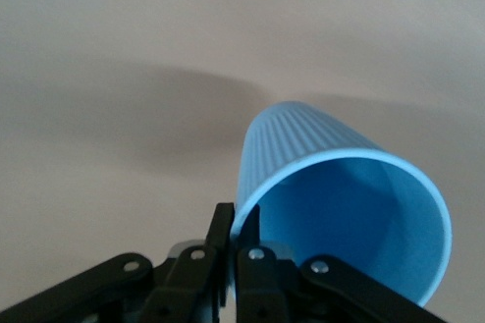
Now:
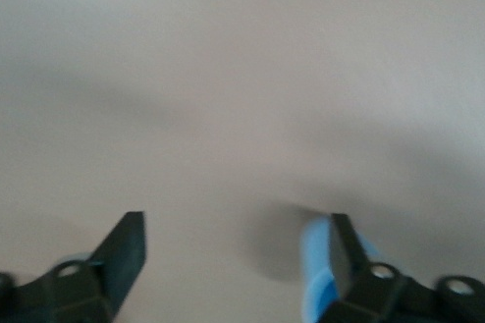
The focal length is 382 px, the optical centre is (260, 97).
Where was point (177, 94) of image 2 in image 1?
[213, 101]
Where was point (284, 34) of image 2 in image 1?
[337, 2]
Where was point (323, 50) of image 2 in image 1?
[390, 14]
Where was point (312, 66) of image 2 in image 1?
[378, 36]
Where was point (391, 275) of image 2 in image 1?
on the gripper
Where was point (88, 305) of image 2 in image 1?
on the gripper
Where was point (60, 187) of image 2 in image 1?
[95, 231]
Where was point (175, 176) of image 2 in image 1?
[228, 196]
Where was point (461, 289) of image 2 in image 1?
on the gripper
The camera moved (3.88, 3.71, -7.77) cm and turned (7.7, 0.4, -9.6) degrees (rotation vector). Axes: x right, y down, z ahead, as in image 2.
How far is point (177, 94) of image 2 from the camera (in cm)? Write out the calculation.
In image 1: (213, 101)
Lens distortion: small
Without the rotation = (213, 101) rotated by (-7.7, -0.4, 9.6) degrees = (206, 144)
Shift in y = 144 - 94 = 50 px
Pixels from centre = 144 - 97 = 47 px
Depth = (focal length · move down - pixels from centre · move ahead) / shift = (382 · 3.71 - 47 · (-7.77)) / 50 = (1417.22 - (-365.19)) / 50 = 1782.41 / 50 = 35.6 cm
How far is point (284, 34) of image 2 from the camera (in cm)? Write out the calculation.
In image 1: (337, 2)
Lens distortion: small
Without the rotation = (337, 2) rotated by (-7.7, -0.4, 9.6) degrees = (343, 68)
Shift in x = 343 - 284 = 59 px
Pixels from centre = 343 - 260 = 83 px
Depth = (focal length · move right - pixels from centre · move ahead) / shift = (382 · 3.88 - 83 · (-7.77)) / 59 = (1482.16 - (-644.91)) / 59 = 2127.07 / 59 = 36.1 cm
